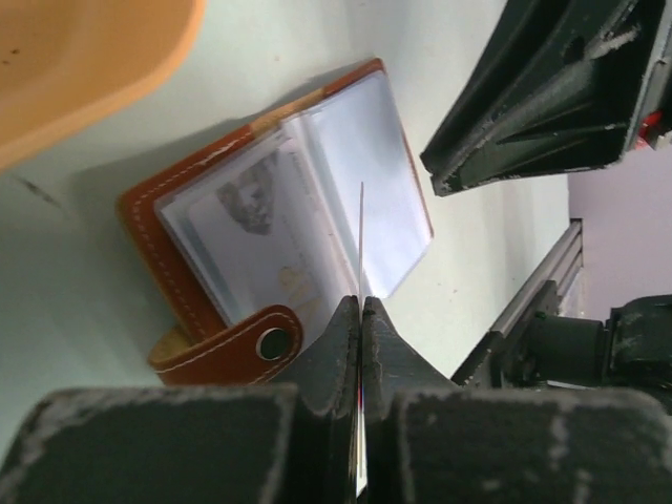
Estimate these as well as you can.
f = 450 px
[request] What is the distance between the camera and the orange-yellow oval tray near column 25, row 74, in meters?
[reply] 0.107 meters.
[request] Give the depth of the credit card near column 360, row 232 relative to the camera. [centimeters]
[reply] 19.5 centimeters.
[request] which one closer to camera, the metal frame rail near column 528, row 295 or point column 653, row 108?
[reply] Point column 653, row 108.
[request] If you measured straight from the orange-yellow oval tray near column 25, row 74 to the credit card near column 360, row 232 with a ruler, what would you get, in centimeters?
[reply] 12.4 centimeters.
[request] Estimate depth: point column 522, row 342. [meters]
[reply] 0.395 meters.
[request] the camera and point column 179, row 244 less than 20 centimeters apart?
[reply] Yes.
